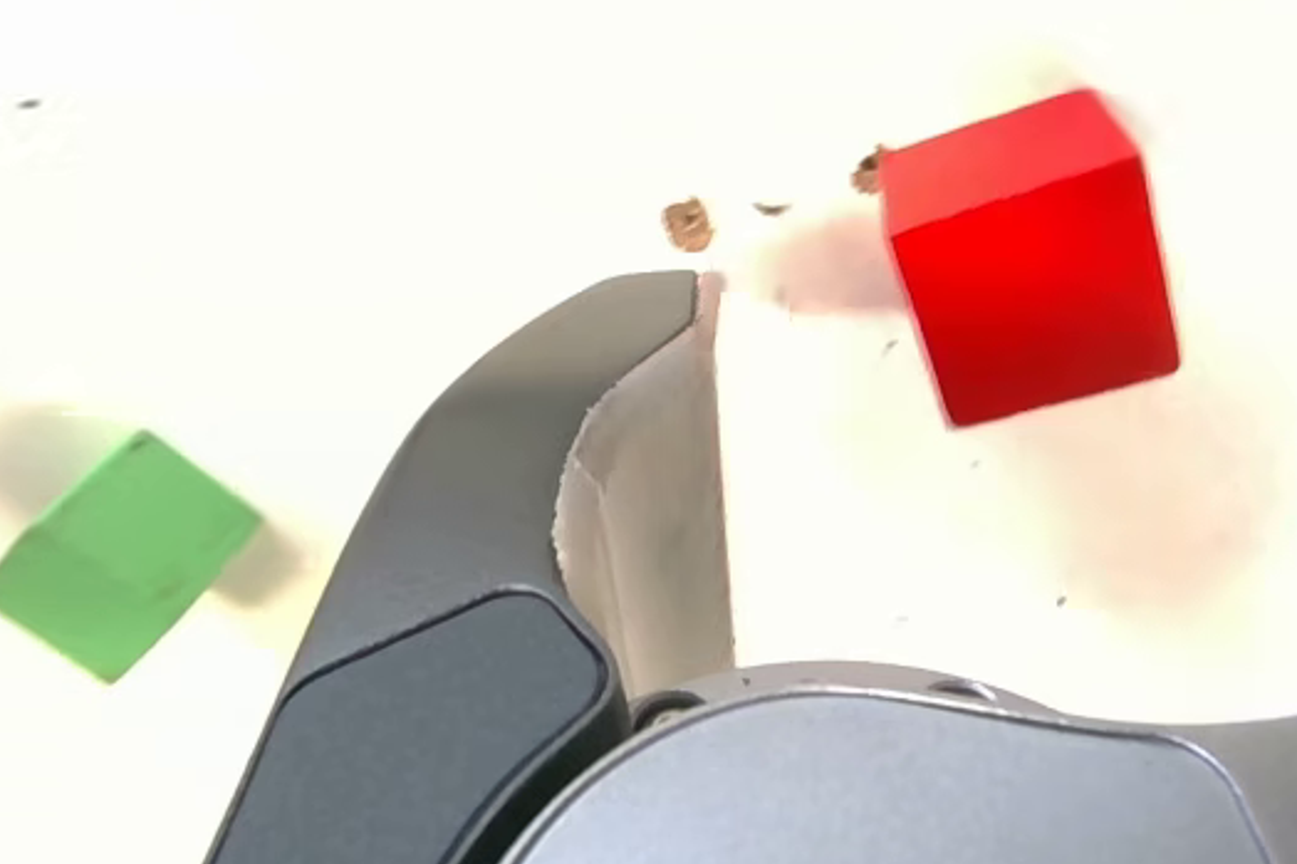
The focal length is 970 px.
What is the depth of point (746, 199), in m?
0.198
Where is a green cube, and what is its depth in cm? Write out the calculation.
Position in the image: (134, 543)
Edge pixels: (56, 502), (182, 610)
Size in the image = √((182 - 56)² + (610 - 502)²) = 166 px
Real size ≈ 3.9 cm
Depth = focal length · real size / size in the image = 970 · 3.9 / 166 = 22.8 cm
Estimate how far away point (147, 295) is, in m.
0.232
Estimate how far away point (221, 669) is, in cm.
30.0
